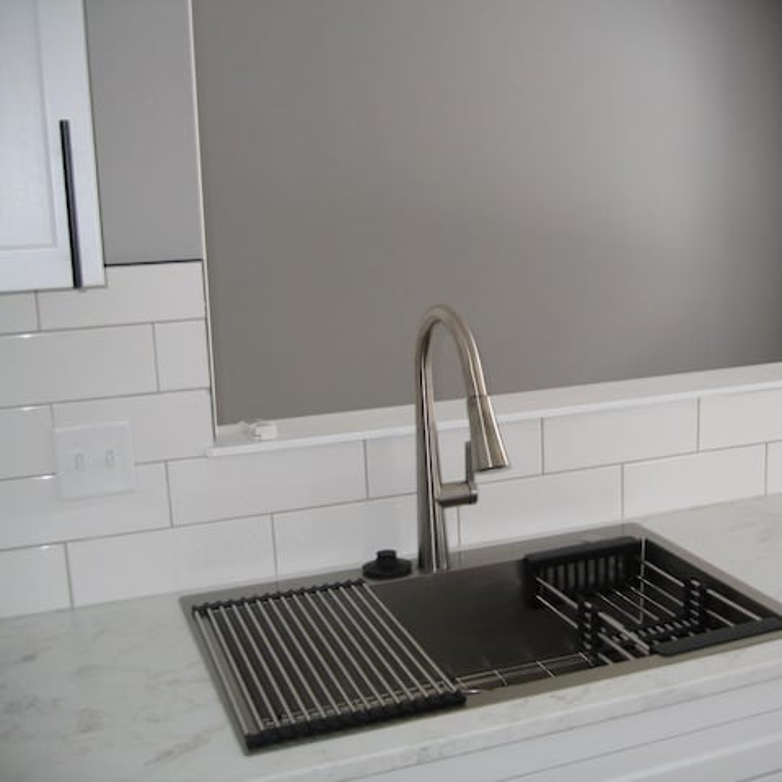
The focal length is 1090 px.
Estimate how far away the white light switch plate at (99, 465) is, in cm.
158.7
